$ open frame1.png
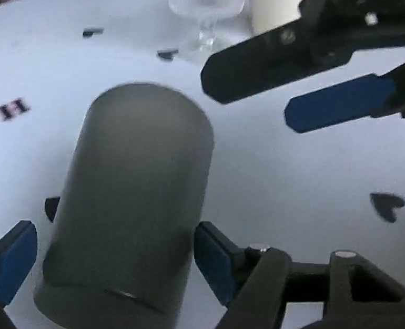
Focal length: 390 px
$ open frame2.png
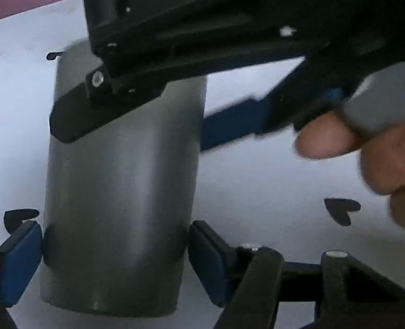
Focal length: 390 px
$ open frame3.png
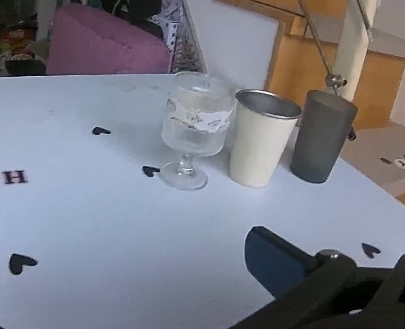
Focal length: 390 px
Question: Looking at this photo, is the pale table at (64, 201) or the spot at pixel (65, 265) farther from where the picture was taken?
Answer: The pale table at (64, 201)

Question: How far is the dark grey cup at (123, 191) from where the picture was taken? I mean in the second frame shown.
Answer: 12.4 cm

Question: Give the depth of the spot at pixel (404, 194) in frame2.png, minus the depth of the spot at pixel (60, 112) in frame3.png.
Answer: -44.2 cm

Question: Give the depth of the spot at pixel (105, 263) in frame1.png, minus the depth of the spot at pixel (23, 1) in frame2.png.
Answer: -81.1 cm

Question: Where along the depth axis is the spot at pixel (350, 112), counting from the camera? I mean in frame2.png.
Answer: 11.8 cm

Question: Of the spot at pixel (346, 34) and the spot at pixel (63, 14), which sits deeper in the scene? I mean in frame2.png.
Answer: The spot at pixel (63, 14)

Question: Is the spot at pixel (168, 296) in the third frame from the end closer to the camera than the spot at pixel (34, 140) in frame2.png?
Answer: Yes

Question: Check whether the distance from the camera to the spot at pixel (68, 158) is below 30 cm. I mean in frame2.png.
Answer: Yes

